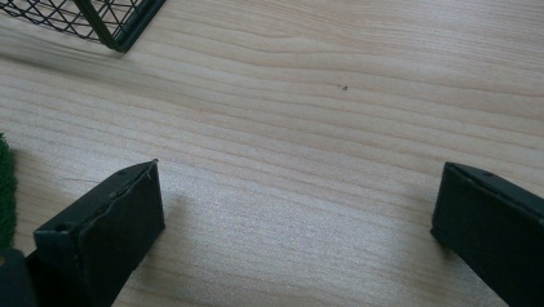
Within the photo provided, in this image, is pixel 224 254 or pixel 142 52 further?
pixel 142 52

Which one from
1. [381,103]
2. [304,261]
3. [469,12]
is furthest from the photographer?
[469,12]

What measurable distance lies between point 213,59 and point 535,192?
13.7cm

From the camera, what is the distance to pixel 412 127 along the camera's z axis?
11.2 cm

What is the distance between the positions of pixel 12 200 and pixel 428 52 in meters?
0.180

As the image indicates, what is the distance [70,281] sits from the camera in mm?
53

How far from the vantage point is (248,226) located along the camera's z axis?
96mm

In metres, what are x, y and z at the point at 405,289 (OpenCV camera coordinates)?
(0.041, 0.042, 0.087)

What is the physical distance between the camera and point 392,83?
122 mm

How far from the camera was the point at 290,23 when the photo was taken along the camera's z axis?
13.9 cm

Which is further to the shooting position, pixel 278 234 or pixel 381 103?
pixel 381 103

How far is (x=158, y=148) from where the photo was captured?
0.109 m

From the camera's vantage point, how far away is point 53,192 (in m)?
0.101

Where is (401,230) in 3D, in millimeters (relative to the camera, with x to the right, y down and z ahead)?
(44, 26, 95)

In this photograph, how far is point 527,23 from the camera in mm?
138

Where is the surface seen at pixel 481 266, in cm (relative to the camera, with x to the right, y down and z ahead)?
(5.1, 2.8, 6.8)

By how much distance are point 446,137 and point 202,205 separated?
0.098 m

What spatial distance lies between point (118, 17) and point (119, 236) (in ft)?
0.413

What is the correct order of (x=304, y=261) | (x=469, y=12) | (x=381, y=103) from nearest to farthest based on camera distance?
(x=304, y=261) → (x=381, y=103) → (x=469, y=12)

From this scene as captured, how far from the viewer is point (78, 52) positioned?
5.19 inches

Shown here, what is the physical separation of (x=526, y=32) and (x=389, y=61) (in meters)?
0.072

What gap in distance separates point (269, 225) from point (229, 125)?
0.043m
